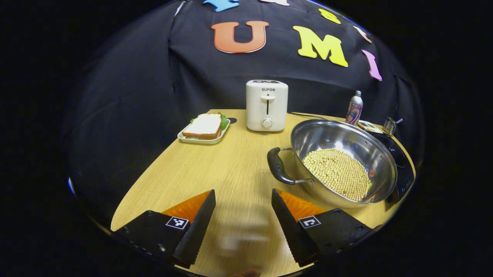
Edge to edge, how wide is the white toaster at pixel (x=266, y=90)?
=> It's about 4.4in across.
